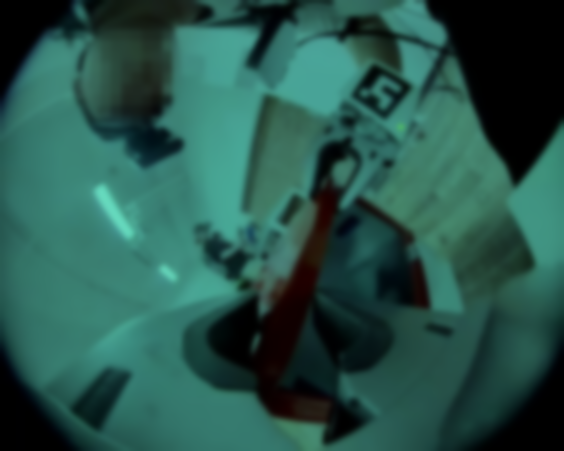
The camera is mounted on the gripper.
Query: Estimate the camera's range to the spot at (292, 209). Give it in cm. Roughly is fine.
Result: 205 cm
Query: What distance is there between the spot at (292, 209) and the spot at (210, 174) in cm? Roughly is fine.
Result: 151 cm
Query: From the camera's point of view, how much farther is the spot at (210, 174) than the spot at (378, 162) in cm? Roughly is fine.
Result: 191 cm
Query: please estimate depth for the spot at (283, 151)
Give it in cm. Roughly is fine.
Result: 152 cm
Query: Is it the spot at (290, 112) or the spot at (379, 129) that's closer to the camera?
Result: the spot at (379, 129)
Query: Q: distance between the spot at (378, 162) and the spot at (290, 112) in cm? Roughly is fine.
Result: 154 cm
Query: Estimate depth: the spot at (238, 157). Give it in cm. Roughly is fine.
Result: 166 cm
